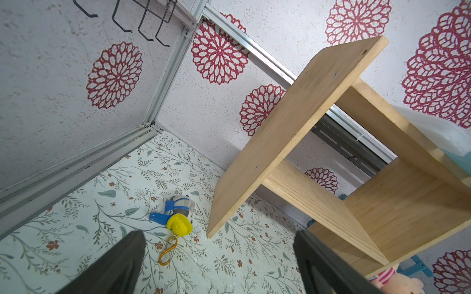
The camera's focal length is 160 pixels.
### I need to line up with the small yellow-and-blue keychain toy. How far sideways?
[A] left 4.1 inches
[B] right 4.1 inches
[A]

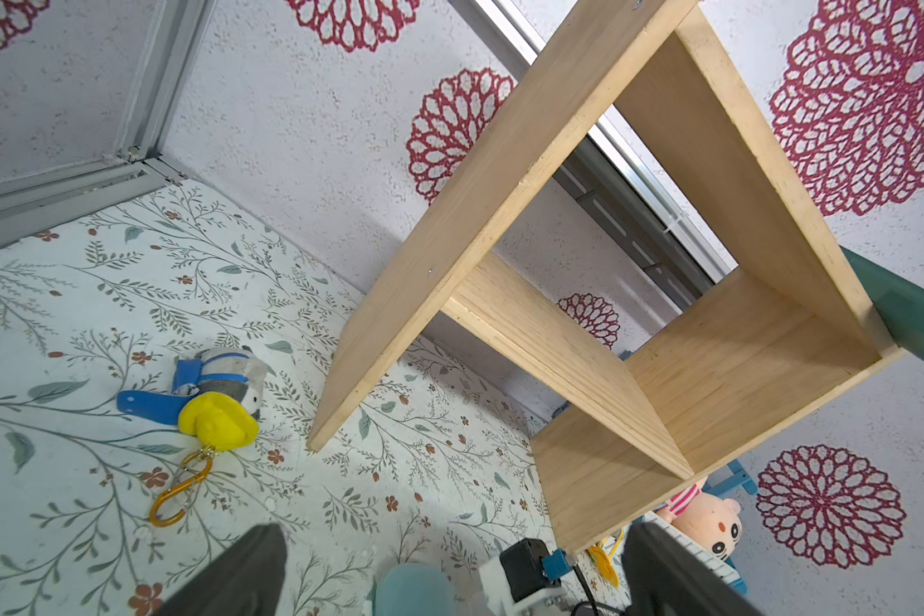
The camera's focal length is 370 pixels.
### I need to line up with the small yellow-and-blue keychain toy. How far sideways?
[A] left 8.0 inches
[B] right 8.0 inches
[A]

